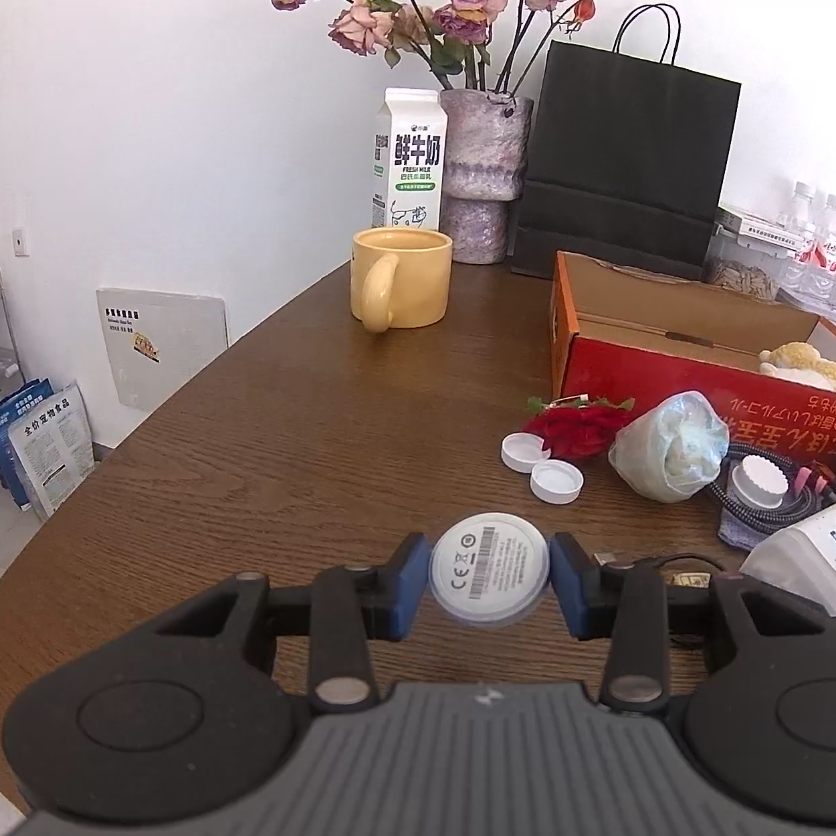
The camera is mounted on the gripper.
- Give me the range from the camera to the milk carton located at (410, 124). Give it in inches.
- 20.2 in
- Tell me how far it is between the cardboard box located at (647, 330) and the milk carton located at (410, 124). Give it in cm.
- 36.8 cm
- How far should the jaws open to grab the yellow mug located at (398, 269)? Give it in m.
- 0.092 m
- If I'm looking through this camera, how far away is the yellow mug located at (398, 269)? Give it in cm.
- 41.6 cm
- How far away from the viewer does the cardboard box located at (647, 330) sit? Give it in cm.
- 52.3 cm
